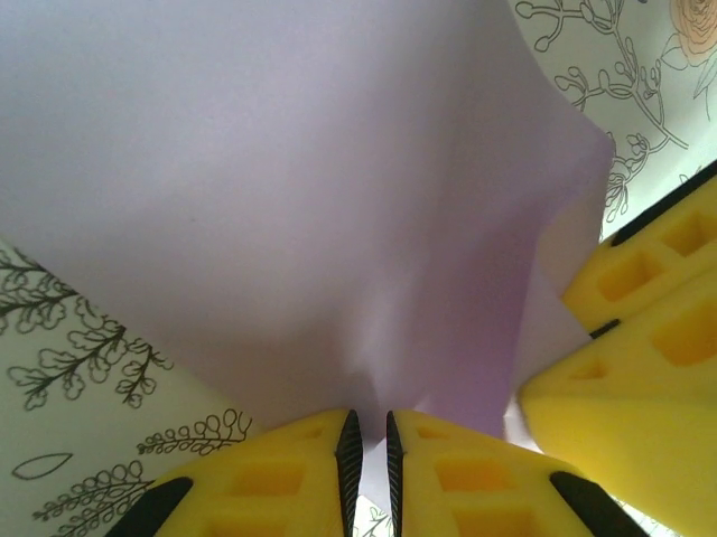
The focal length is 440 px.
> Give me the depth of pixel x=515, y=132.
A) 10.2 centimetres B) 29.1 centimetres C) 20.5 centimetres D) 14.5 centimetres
A) 10.2 centimetres
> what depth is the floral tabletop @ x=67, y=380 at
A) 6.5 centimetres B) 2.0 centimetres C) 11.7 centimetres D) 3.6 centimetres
A) 6.5 centimetres
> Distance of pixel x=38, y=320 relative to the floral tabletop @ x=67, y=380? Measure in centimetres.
1.0 centimetres.
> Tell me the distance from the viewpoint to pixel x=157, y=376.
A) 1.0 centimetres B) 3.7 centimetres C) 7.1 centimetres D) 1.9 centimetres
C) 7.1 centimetres
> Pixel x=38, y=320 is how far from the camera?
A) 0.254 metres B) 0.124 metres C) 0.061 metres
C) 0.061 metres
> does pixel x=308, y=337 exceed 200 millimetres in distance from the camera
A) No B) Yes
A) No
